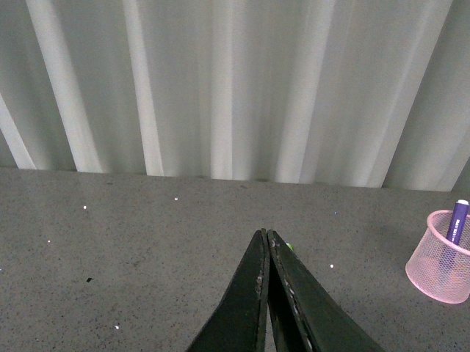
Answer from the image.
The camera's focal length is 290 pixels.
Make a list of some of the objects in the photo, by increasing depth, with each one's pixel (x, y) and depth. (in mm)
- pink mesh cup: [439, 268]; 372 mm
- purple marker: [457, 224]; 391 mm

